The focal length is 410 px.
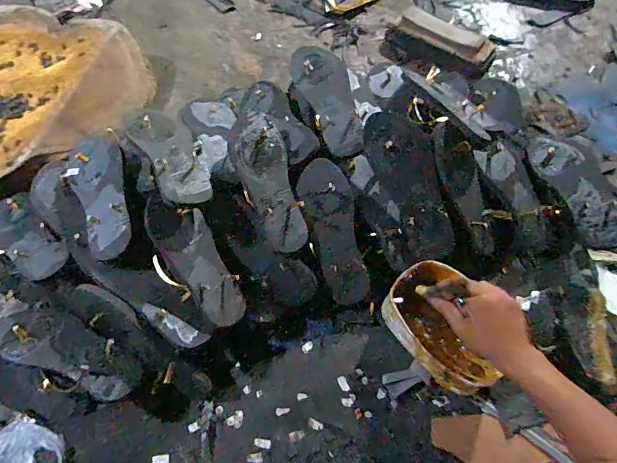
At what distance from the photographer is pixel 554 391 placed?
46.8 cm

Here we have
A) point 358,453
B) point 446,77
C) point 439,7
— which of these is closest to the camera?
point 358,453

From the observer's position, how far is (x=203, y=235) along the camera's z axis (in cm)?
61.8

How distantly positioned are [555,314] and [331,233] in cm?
39.9

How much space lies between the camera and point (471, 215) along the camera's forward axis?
711mm

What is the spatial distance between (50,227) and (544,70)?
3.584 ft

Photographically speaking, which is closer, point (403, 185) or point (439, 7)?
point (403, 185)

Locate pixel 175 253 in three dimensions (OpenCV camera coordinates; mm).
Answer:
(-199, 33, 606)

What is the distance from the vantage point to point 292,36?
37.95 inches

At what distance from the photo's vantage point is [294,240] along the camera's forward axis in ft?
2.19

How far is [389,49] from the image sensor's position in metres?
1.00

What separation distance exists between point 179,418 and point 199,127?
467 mm

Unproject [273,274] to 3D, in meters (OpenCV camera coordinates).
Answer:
(-0.057, 0.070, 0.667)

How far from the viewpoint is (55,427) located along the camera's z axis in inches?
23.59

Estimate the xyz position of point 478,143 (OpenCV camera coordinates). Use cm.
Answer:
(28.8, -14.9, 68.8)

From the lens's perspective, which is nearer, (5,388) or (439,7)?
(5,388)

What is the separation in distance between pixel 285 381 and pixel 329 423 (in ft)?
0.30

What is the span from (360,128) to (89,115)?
49.5cm

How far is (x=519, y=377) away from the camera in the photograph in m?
0.50

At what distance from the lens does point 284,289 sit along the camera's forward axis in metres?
0.67

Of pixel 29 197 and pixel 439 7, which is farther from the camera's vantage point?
pixel 439 7

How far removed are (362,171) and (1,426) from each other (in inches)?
27.04

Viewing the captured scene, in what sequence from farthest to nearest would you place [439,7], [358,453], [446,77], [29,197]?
[439,7], [446,77], [29,197], [358,453]
